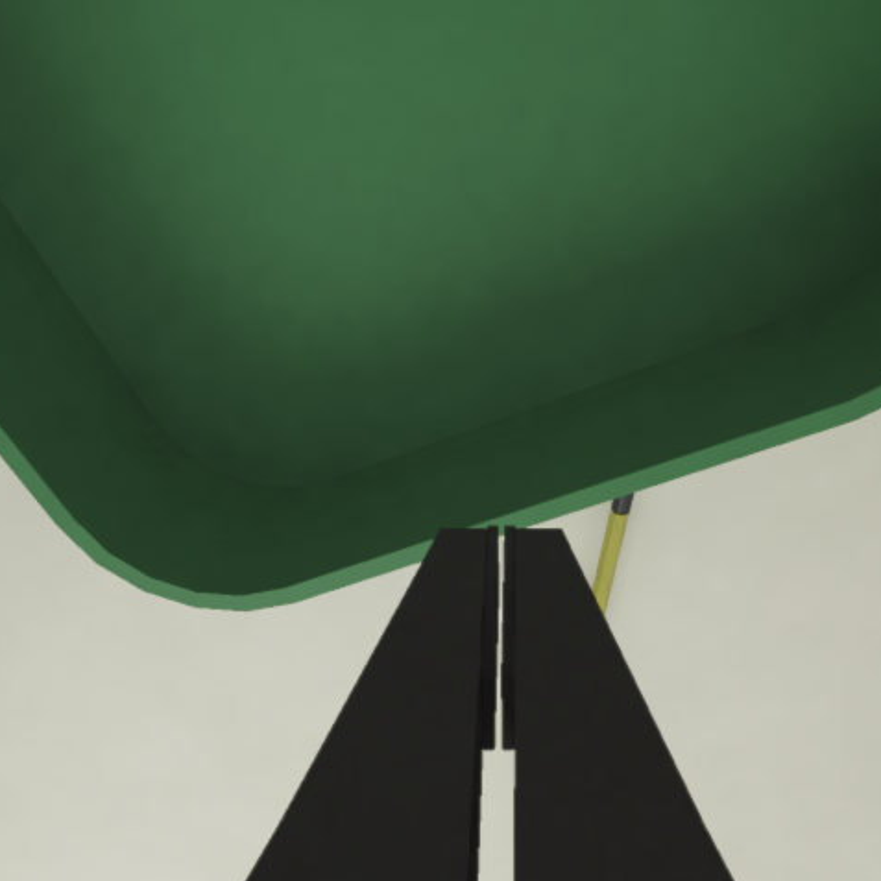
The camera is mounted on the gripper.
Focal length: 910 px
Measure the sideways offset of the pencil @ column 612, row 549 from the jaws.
right by 1.4 inches
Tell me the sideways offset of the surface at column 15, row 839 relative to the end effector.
left by 9.4 inches
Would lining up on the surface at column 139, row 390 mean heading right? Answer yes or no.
no
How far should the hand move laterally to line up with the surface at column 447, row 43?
left by 0.7 inches
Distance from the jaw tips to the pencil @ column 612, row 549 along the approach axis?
6.0 inches
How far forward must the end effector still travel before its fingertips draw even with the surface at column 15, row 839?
6.4 inches
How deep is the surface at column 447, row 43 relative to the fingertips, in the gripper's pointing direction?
6.4 inches
